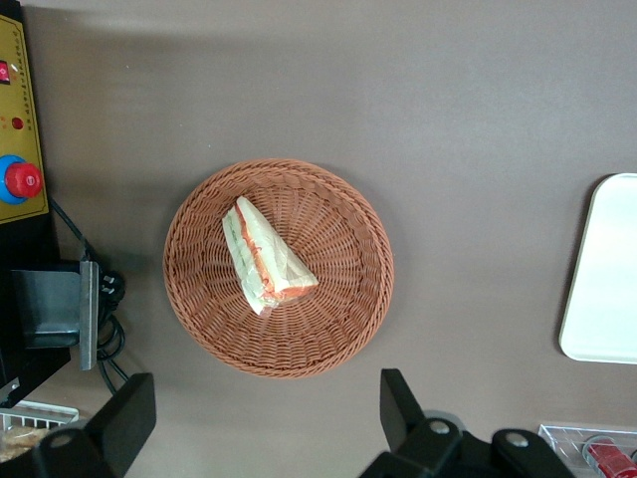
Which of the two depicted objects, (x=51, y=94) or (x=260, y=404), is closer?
(x=51, y=94)

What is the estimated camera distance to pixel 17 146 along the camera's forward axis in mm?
464

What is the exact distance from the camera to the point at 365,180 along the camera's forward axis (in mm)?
507

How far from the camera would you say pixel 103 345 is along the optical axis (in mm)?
570

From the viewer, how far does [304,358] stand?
532 mm

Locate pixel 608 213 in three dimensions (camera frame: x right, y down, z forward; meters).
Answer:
(0.375, -0.040, 0.501)

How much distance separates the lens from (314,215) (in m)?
0.506

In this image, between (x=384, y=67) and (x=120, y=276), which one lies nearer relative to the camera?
(x=384, y=67)

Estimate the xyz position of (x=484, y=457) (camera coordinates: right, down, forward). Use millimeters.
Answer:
(42, 56, 100)

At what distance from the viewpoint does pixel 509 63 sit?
1.520 ft

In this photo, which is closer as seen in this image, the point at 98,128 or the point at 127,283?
the point at 98,128

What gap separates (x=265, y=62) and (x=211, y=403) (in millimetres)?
506

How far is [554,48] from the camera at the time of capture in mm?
457

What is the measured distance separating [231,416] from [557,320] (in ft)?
1.678

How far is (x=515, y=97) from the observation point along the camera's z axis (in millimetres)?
473

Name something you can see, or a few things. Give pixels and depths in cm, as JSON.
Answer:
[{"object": "basket", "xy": [350, 299], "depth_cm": 53.4}, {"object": "sandwich", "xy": [265, 255], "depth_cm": 43.2}]

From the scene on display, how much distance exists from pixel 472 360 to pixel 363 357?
6.29 inches

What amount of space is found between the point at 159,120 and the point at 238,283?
236 mm
